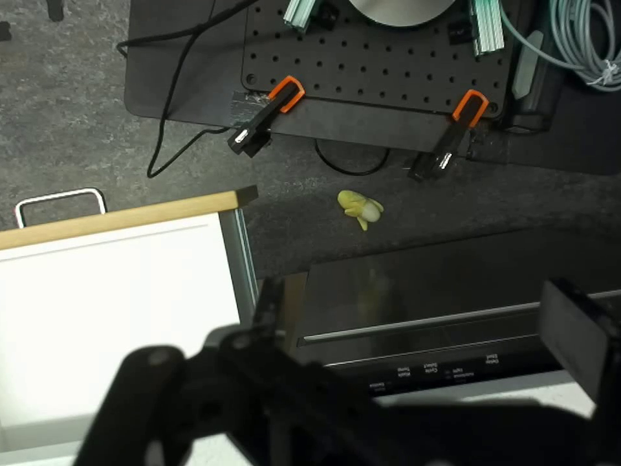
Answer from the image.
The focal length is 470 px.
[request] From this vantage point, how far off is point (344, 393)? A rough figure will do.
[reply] 9 centimetres
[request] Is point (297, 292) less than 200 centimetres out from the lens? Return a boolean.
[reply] True
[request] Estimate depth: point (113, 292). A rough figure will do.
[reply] 63 centimetres
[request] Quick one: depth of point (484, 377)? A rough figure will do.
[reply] 52 centimetres
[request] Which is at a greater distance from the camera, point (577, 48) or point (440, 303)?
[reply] Point (440, 303)
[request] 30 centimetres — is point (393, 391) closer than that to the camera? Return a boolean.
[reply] False
